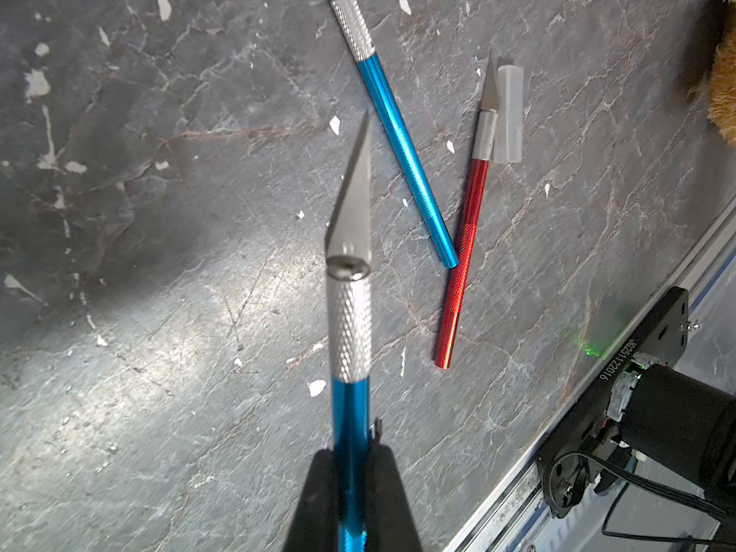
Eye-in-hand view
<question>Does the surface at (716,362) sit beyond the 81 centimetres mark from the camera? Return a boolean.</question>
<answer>false</answer>
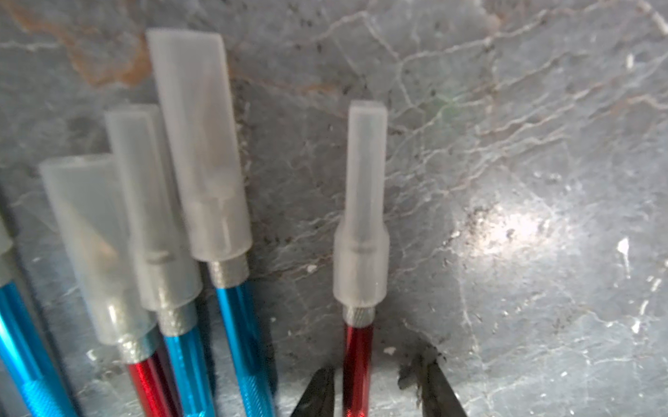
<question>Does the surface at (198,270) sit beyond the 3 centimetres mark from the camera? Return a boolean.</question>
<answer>true</answer>
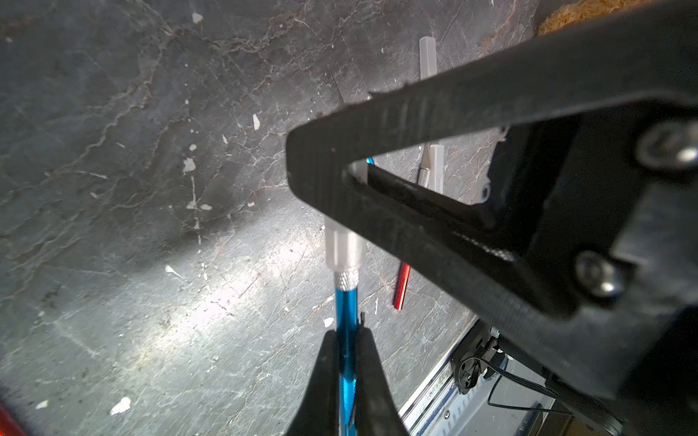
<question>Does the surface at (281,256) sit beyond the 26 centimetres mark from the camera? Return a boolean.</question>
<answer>false</answer>
